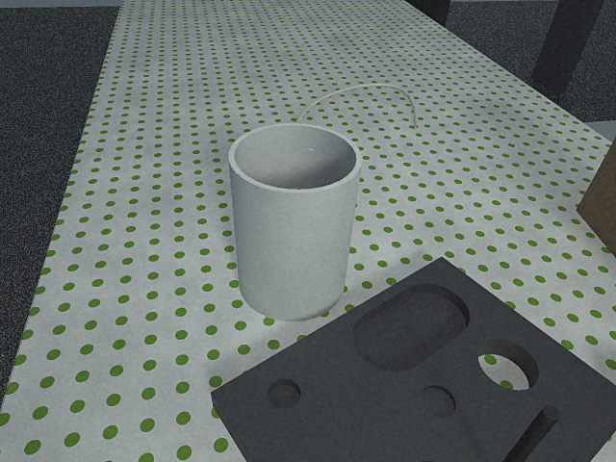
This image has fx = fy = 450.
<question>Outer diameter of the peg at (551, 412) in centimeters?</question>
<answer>0.6</answer>
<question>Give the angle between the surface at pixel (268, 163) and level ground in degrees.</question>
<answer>90</answer>
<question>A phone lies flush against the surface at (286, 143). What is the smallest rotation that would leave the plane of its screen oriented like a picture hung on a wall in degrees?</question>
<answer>0</answer>
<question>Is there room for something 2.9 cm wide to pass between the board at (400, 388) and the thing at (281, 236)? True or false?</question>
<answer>False.</answer>
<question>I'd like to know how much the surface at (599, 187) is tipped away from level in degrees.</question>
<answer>90</answer>
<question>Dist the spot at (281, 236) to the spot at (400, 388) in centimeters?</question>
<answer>9.8</answer>
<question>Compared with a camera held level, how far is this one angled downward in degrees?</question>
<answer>40</answer>
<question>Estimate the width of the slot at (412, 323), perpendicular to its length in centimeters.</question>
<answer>4.2</answer>
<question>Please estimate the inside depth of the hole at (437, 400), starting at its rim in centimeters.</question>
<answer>0.3</answer>
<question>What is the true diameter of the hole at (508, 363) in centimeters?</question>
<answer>3.1</answer>
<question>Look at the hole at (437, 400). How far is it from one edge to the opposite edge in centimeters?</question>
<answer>1.7</answer>
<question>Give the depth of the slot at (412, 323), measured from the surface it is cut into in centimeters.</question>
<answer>0.8</answer>
